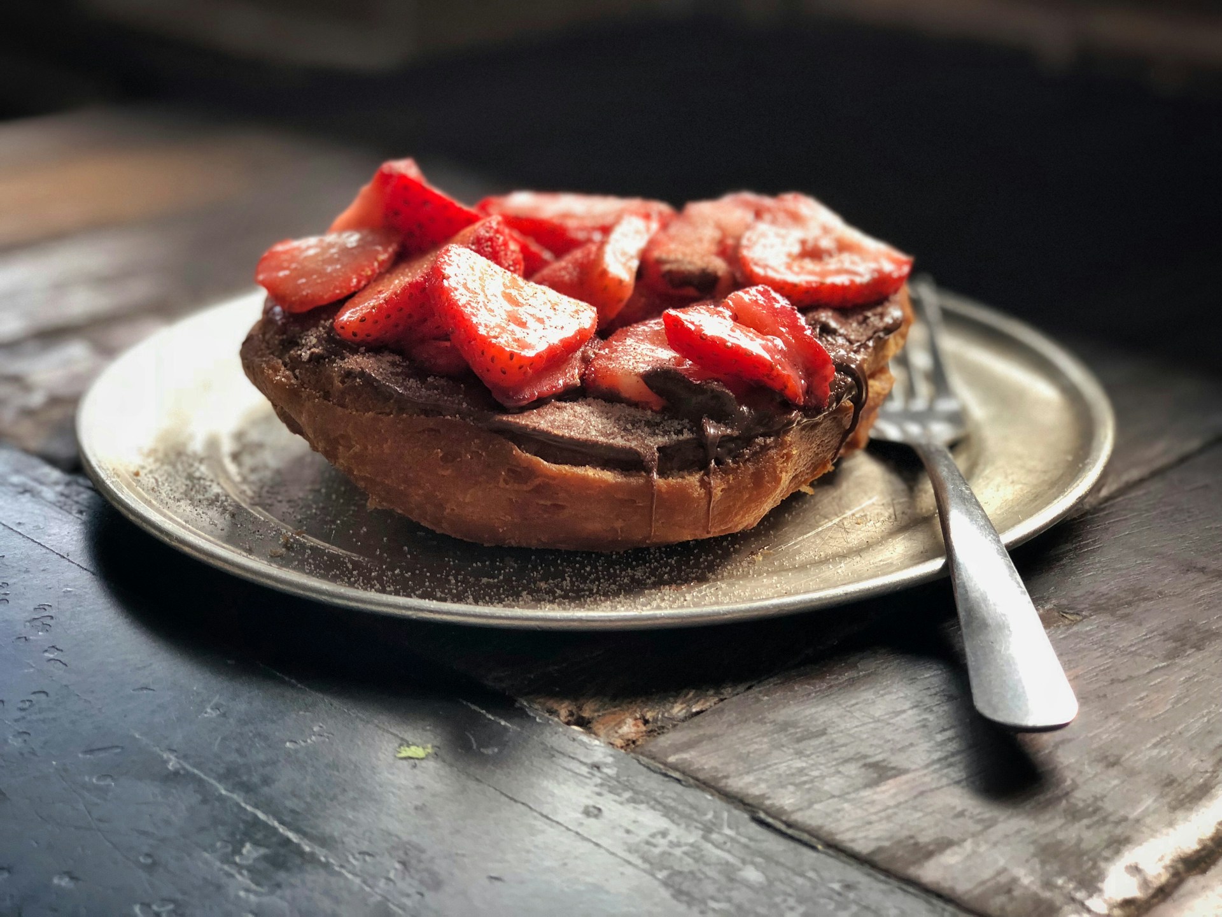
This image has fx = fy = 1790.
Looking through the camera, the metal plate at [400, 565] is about 37.8 cm away.
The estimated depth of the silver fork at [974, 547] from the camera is 36.6 cm.
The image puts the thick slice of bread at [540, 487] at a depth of 37.7 cm.
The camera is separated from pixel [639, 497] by 37.7 cm.
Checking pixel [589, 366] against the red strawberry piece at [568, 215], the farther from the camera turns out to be the red strawberry piece at [568, 215].
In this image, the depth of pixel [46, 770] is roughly 32.1 cm.
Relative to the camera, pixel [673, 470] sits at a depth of 38.1 cm.
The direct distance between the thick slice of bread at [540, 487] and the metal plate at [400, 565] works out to 3.4 cm.
